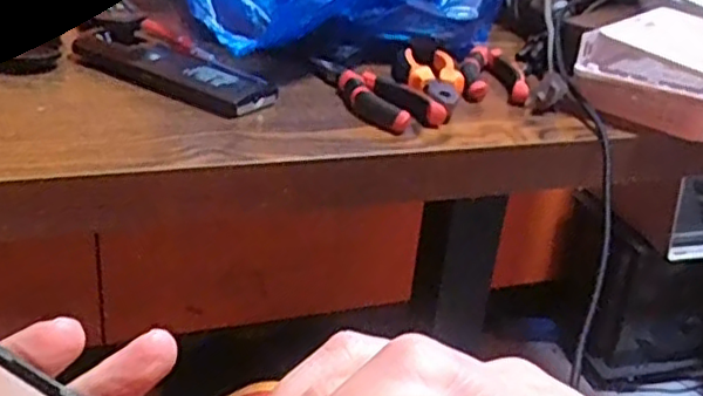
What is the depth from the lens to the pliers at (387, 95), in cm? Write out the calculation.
Edge pixels: (309, 63), (447, 119)
Actual size parallel to the image plane ≈ 11.9 cm
Size in pixels = √((447 - 309)² + (119 - 63)²) = 149 px
Focal length ≈ 750 px
Depth = focal length · actual size / size in pixels = 750 · 11.9 / 149 = 59.9 cm
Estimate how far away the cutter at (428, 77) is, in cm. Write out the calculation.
Edge pixels: (403, 53), (464, 85)
Actual size parallel to the image plane ≈ 5.7 cm
Size in pixels = √((464 - 403)² + (85 - 53)²) = 69 px
Depth = focal length · actual size / size in pixels = 750 · 5.7 / 69 = 62.0 cm
